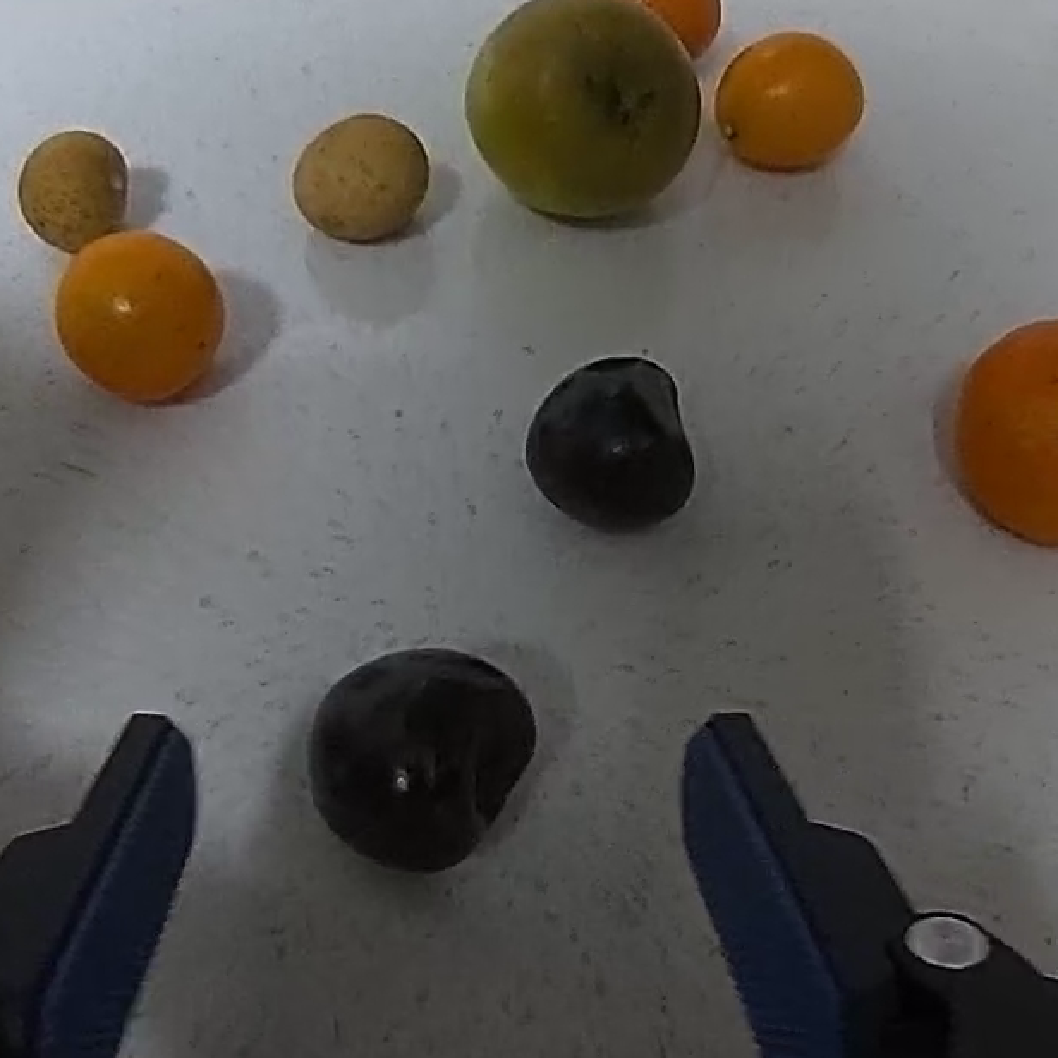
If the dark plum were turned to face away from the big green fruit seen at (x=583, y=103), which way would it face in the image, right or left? Left
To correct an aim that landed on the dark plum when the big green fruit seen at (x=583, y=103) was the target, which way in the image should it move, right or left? Right
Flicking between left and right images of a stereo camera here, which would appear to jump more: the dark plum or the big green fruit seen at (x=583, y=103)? The dark plum
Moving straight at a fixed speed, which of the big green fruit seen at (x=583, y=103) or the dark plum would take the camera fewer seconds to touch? The dark plum
